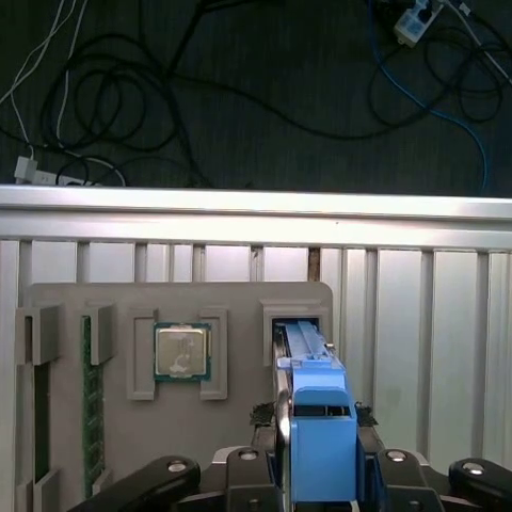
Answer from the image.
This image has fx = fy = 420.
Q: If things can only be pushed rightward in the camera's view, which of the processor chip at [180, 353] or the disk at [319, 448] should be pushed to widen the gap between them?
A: the disk
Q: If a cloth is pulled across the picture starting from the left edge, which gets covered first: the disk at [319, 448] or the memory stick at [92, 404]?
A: the memory stick
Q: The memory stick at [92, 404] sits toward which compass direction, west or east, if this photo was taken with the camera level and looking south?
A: east
